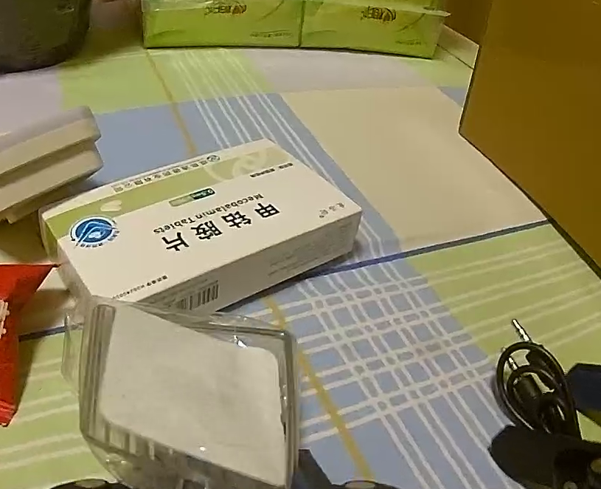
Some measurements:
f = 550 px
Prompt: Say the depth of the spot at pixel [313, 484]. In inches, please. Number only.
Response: 4.4

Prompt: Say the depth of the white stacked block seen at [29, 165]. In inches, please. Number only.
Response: 7.8

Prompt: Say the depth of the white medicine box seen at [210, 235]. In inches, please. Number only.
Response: 8.3

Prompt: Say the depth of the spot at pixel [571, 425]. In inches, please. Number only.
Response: 6.9

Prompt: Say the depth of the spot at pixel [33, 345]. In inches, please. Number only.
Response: 7.4

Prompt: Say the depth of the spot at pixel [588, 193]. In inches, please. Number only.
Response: 10.9

